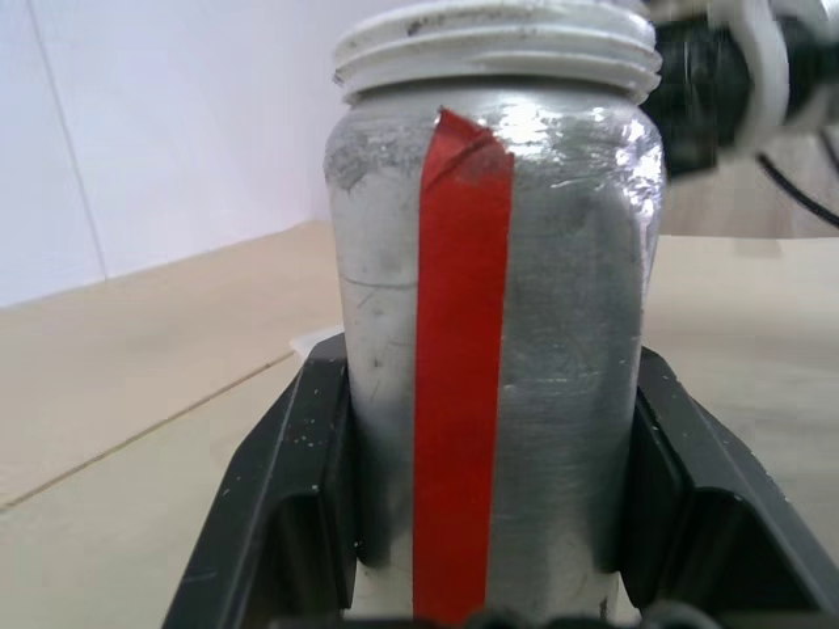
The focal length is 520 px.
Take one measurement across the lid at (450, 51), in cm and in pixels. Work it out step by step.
True span ≈ 3.9 cm
Opposite edges: (336, 51), (654, 51)
Span in pixels = 654 − 336 = 318 px
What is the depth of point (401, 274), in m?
0.060
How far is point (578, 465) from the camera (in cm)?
6.3
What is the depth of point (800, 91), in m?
0.201
